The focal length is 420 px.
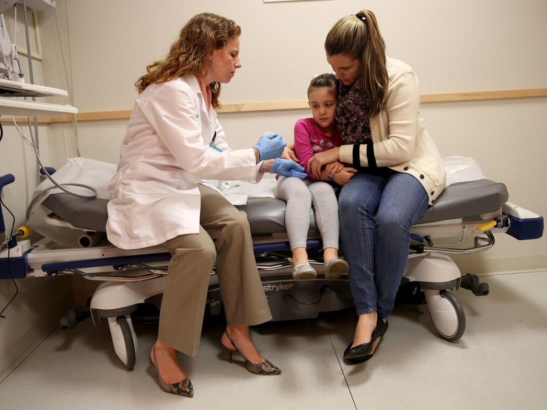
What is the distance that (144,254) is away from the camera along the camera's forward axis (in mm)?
1555

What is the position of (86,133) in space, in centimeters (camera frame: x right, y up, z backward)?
(-94, 36, -213)

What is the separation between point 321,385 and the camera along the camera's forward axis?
1.45 m

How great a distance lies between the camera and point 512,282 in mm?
2236

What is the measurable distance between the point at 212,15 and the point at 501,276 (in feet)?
6.54

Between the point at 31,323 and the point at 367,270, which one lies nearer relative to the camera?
the point at 367,270

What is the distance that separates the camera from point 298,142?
1811 mm

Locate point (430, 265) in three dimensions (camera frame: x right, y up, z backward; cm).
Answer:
(61, -24, -166)

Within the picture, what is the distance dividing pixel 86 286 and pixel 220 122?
43.1 inches

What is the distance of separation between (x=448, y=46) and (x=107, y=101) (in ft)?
5.73

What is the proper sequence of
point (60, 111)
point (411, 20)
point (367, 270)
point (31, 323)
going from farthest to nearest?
point (411, 20) > point (31, 323) > point (367, 270) > point (60, 111)

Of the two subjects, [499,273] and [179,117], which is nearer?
[179,117]

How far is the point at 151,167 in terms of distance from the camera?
1454 mm

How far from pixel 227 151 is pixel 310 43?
0.85 m

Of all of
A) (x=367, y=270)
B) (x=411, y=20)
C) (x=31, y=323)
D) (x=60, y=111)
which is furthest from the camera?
(x=411, y=20)

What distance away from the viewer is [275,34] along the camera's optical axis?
211 cm

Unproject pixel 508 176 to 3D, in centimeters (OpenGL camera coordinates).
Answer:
(128, 16, -231)

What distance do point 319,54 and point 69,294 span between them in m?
1.76

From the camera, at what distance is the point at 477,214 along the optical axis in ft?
5.37

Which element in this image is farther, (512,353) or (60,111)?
(512,353)

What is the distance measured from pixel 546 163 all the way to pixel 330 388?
177 cm

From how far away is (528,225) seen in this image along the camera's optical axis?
1.64 meters

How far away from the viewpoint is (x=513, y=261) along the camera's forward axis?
238 centimetres
